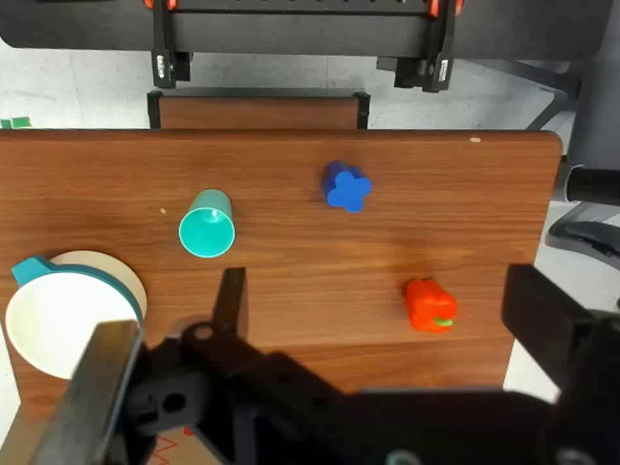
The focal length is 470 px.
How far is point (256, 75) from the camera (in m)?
1.135
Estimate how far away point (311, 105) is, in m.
0.648
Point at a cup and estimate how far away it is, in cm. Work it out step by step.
Pixel: (207, 228)
Opposite edges: (188, 211), (233, 239)
Apparent size = √((233 - 188)² + (239 - 211)²) = 53 px
Real size ≈ 4.9 cm
Distance = focal length · real size / apparent size = 470 · 4.9 / 53 = 43.5 cm
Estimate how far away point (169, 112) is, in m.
0.670
